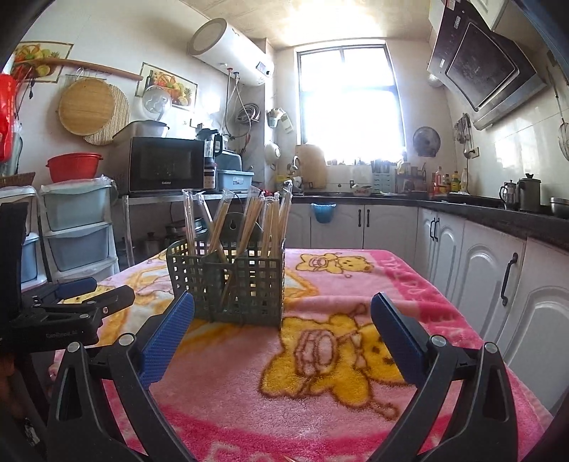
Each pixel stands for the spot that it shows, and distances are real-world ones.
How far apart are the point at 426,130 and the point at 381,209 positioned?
1.068 m

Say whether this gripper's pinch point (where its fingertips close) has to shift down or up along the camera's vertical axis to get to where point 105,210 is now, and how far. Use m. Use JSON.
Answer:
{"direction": "up", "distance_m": 0.134}

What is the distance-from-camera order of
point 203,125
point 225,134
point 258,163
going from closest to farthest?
point 203,125 < point 225,134 < point 258,163

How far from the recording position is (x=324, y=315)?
326mm

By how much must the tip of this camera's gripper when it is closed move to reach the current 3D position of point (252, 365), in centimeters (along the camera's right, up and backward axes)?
(-3.6, -11.5, -8.8)

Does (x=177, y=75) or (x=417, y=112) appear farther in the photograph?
(x=417, y=112)

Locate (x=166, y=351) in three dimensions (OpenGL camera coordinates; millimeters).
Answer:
(-50, -51, -74)

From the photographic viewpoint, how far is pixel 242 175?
1632mm

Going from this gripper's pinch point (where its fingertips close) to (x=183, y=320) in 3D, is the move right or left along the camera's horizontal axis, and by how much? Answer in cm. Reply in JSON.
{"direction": "left", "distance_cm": 5.0}

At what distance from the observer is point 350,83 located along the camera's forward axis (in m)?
1.938

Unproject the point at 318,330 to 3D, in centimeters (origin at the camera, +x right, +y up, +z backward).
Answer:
(5.1, -13.7, -28.6)

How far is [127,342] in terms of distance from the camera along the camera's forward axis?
6.1 centimetres

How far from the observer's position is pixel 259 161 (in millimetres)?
2037

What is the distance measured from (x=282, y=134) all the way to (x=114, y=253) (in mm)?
2005

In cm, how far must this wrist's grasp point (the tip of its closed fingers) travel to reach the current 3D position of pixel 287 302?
25.0

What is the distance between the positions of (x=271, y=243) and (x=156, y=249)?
1.058 metres

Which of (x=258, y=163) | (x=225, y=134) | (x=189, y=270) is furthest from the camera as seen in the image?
(x=258, y=163)

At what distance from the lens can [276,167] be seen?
7.389 ft

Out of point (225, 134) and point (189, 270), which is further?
point (225, 134)

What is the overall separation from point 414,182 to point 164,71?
2267 mm

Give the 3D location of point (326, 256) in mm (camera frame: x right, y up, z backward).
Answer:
(137, -69, -659)

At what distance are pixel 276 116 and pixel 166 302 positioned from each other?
2.145 m

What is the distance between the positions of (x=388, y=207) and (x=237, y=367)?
149.5 cm

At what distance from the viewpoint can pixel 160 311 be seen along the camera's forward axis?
1.055ft

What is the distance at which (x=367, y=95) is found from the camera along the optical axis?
74.41 inches

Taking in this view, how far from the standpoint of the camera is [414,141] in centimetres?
168.1
